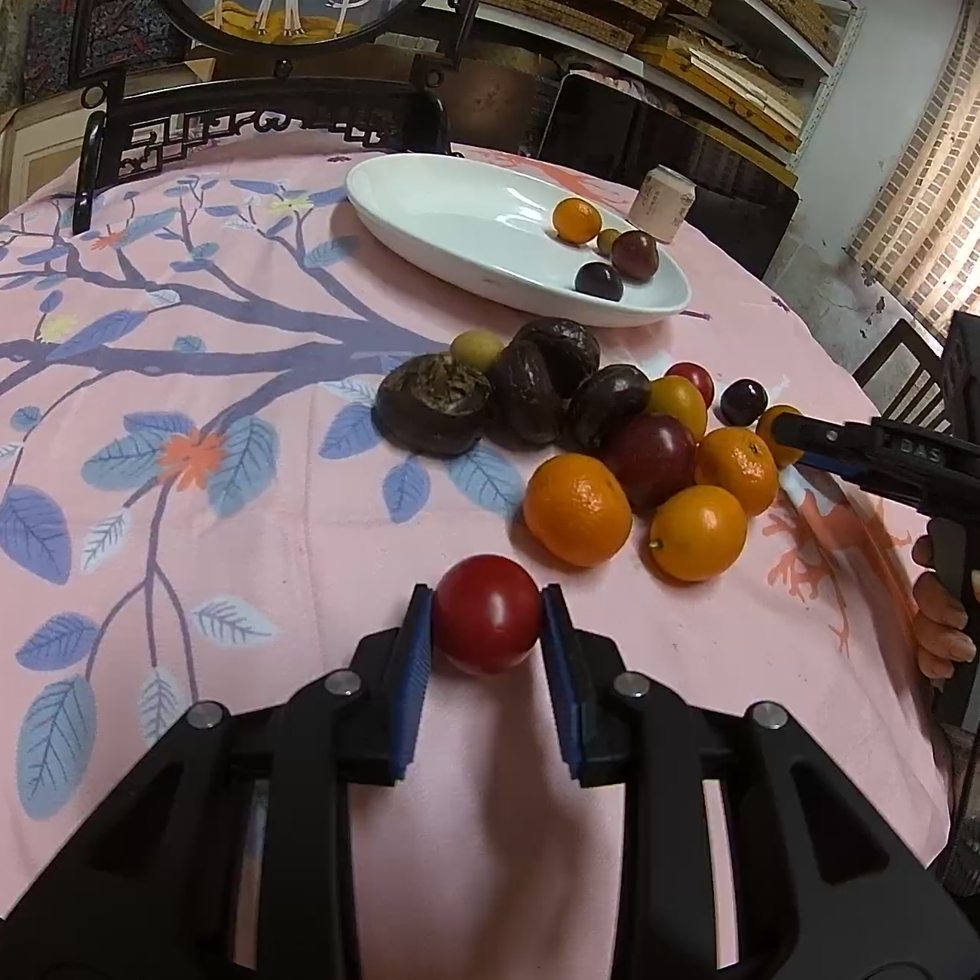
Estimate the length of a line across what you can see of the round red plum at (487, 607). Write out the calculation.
Actual span ≈ 3.1 cm
Edge pixels: (487, 554), (487, 674)
Span in pixels = 674 - 554 = 120 px
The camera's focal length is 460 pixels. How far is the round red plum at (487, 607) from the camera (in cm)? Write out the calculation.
Distance = focal length * actual span / span in pixels = 460 * 3.1 / 120 = 11.9 cm
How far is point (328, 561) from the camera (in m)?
0.131
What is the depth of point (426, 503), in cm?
15.5
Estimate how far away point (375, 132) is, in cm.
39.4
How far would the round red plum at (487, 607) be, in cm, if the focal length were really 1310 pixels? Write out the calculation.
Distance = focal length * actual span / span in pixels = 1310 * 3.1 / 120 = 33.8 cm
